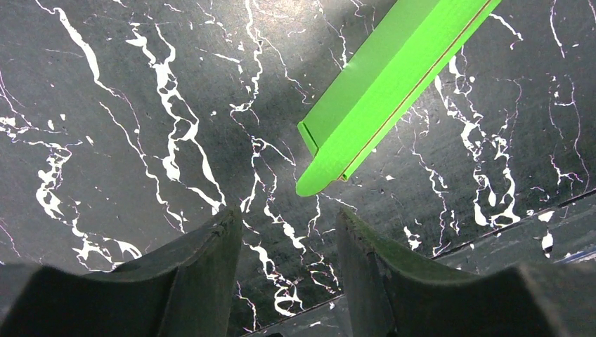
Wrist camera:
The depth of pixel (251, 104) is 22.9 cm.
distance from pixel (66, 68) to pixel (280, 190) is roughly 17.9 cm
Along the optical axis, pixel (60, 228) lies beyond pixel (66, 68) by 4.3 cm.
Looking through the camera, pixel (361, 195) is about 26.0 cm away.
